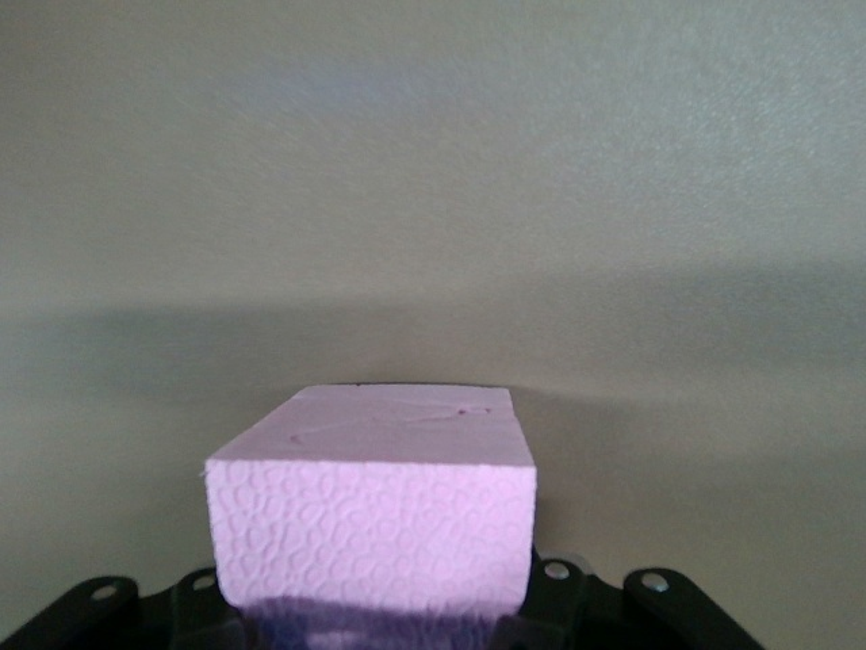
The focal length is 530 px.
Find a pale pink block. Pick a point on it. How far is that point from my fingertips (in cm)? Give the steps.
Where the fingertips would meet: at (401, 517), depth ≈ 16.4 cm
Pale pink block: at (383, 497), depth ≈ 9.7 cm
Forward = object depth - fingertip depth = 9.7 - 16.4 = -6.7 cm
Right of the fingertips ≈ 0.1 cm
Down from the fingertips ≈ -2.8 cm
Straight-line distance = √(forward² + right² + down²) = √((-6.7)² + 0.1² + (-2.8)²) = 7.3 cm
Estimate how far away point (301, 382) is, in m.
0.17
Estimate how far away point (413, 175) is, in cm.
15.4
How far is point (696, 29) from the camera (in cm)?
14.1
